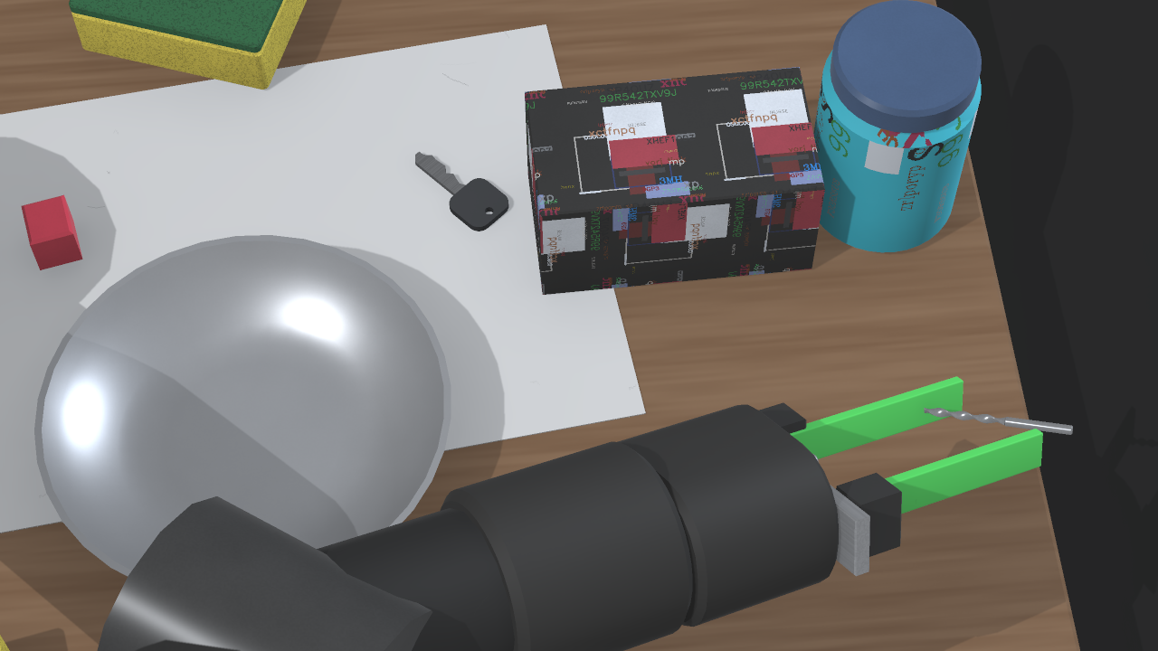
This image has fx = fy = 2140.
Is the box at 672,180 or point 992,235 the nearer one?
box at 672,180
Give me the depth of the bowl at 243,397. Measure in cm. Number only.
92.8
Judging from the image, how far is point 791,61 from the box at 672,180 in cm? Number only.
14.6
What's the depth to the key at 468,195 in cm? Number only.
98.3
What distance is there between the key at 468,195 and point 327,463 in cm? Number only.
14.9
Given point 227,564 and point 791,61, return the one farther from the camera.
point 791,61
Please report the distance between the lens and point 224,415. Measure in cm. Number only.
92.3
